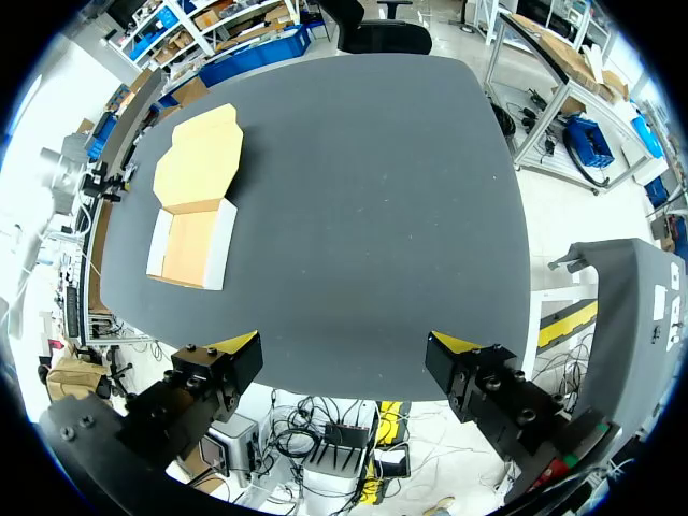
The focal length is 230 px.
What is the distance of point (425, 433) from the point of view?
836 millimetres

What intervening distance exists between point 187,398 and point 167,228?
1.579 ft

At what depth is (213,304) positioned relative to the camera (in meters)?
0.32

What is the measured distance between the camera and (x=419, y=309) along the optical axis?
0.877 feet

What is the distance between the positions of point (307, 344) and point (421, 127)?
0.38 meters

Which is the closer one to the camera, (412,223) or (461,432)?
(412,223)

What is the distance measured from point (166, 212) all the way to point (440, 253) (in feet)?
1.73

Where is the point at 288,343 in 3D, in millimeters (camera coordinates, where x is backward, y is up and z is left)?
(-289, -117, 79)

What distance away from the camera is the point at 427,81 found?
0.33 metres

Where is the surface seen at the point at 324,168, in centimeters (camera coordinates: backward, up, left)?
(-32.8, 13.8, 3.4)

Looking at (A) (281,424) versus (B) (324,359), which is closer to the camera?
(B) (324,359)

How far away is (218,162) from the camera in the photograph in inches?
12.12

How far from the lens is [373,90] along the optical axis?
34.6cm

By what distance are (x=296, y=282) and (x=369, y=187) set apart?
166 mm

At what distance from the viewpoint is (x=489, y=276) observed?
25.7cm

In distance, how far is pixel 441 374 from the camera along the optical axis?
0.09 meters

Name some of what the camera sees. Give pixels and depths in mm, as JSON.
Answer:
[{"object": "box", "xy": [195, 225], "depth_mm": 362}]

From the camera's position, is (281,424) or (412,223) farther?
(281,424)
